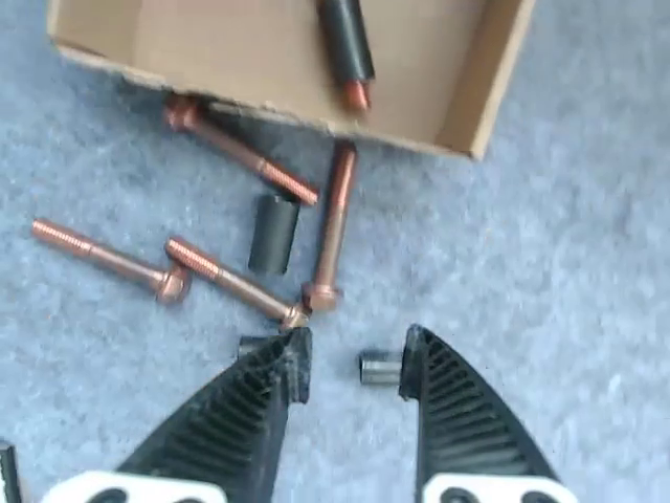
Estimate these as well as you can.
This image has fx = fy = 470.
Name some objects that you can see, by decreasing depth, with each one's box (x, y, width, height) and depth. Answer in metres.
- copper bolt: [165, 237, 144, 92], 0.215 m
- copper bolt: [303, 141, 54, 169], 0.212 m
- copper bolt: [32, 219, 159, 85], 0.210 m
- black cylindrical sleeve: [248, 195, 51, 80], 0.205 m
- cardboard box: [48, 0, 486, 158], 0.205 m
- copper bolt: [164, 94, 154, 111], 0.195 m

